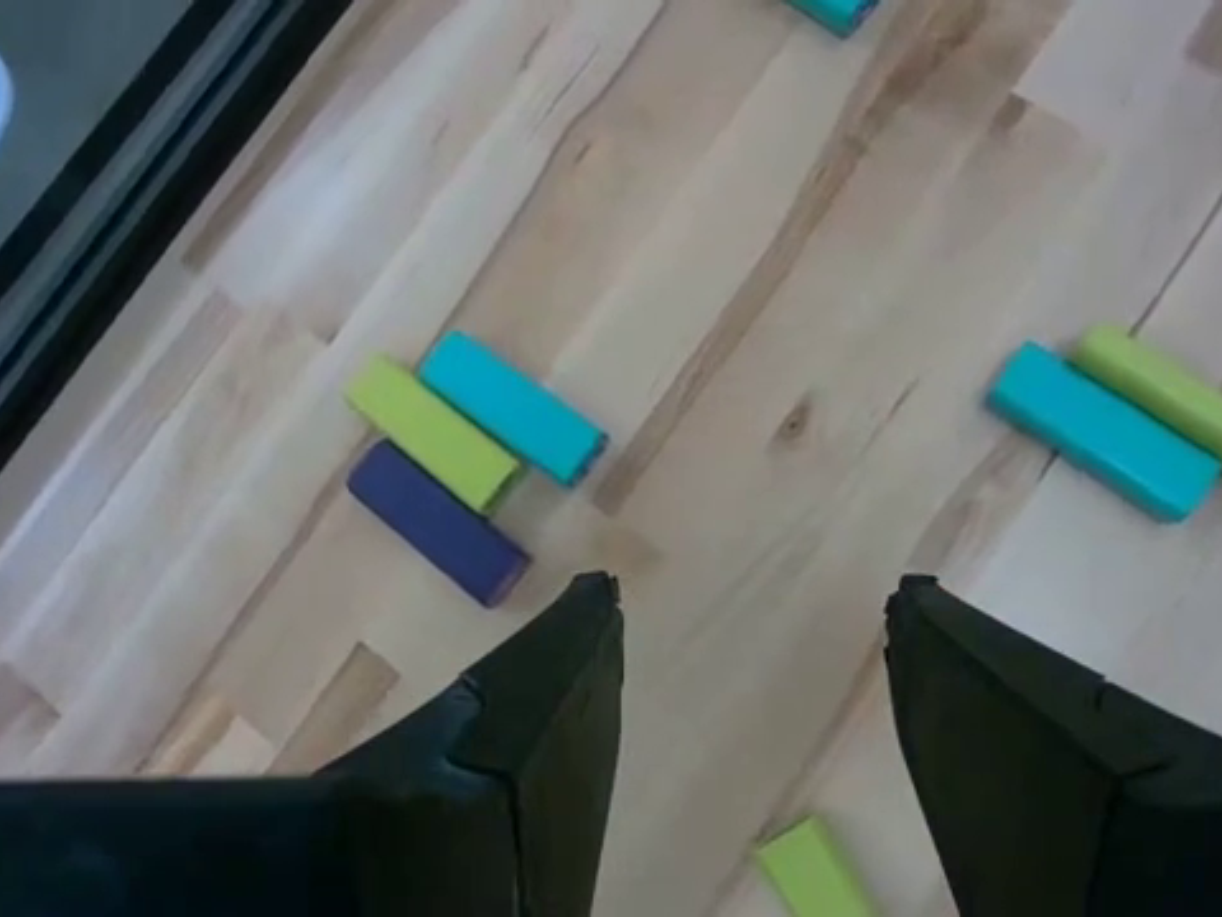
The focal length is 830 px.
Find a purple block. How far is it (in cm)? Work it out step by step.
Position in the image: (395, 487)
Opposite edges: (415, 549), (455, 500)
Apparent size = sqrt((455 - 415)^2 + (549 - 500)^2) = 63 px
Actual size ≈ 2.4 cm
Distance = focal length * actual size / apparent size = 830 * 2.4 / 63 = 31.6 cm
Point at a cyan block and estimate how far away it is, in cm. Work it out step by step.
Position in the image: (1113, 441)
Opposite edges: (1005, 371), (1204, 499)
Apparent size = sqrt((1204 - 1005)^2 + (499 - 371)^2) = 237 px
Actual size ≈ 7.6 cm
Distance = focal length * actual size / apparent size = 830 * 7.6 / 237 = 26.6 cm
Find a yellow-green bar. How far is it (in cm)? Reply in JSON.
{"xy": [803, 862], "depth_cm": 27.1}
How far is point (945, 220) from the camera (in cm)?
31.3
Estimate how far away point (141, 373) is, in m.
0.357
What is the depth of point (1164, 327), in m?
0.293
